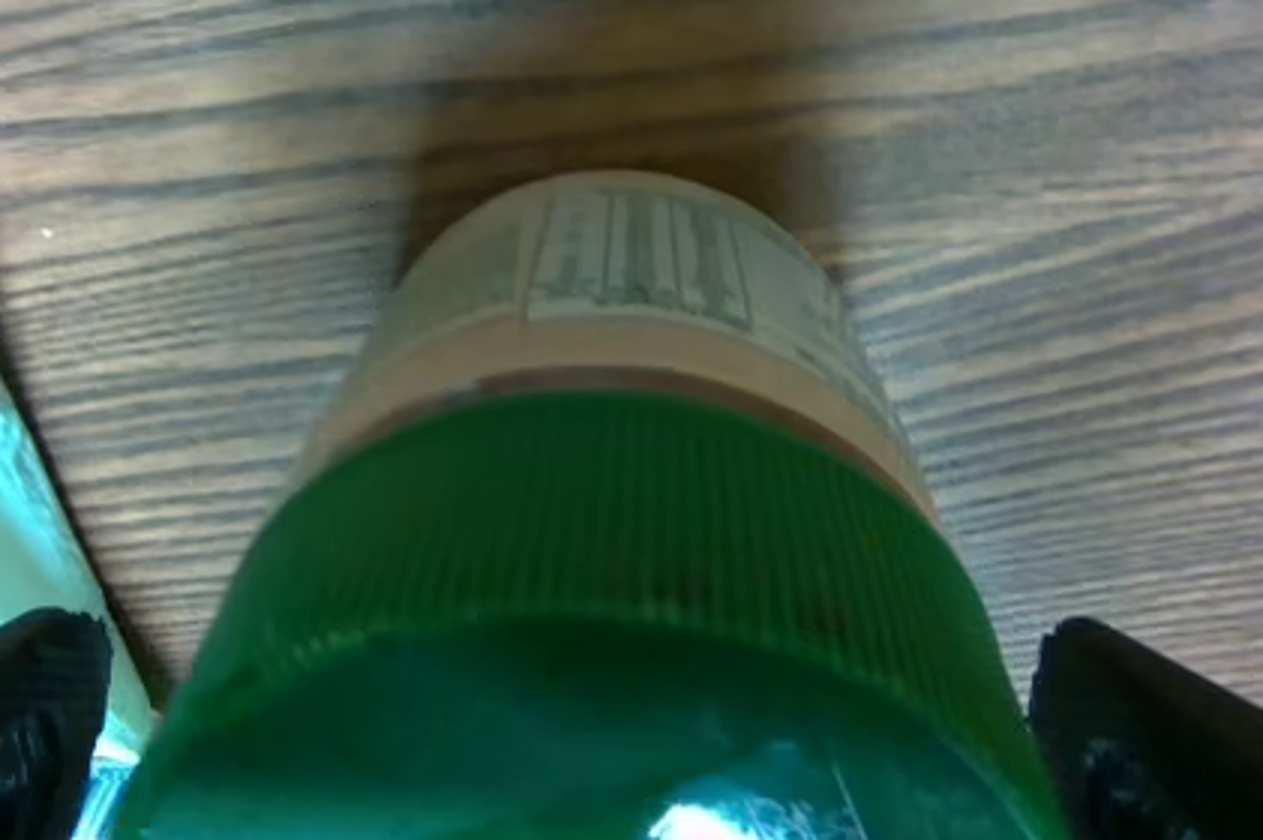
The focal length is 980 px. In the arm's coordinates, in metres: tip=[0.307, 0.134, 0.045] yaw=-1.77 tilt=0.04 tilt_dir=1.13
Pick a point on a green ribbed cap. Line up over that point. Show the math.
Green ribbed cap: pixel (592, 610)
Spot straight below the gripper: (589, 402)
Error right in the picture: about 0.002 m
Error up in the picture: about 0.033 m (as if seen from straight overhead; perspective puts the point's pixel below the landing spot)
Picture right, in the arm's axes = (cos(yaw), sin(yaw)) = (cos(-1.77), sin(-1.77)) = (-0.198, -0.980)
Picture up, in the arm's axes = (-sin(yaw), cos(yaw)) = (0.980, -0.198)
Move = error right * picture right + error up * picture up = 0.002 * (-0.198, -0.980) + 0.033 * (0.980, -0.198) = (0.032, -0.008) m
Target = tip + move = (0.307, 0.134) + (0.032, -0.008) = (0.339, 0.126) m
Distance to move = sqrt(0.032^2 + (-0.008)^2) = 0.033 m
Lined up before the move (within 0.02 m)? 0.033 >= 0.02, so no
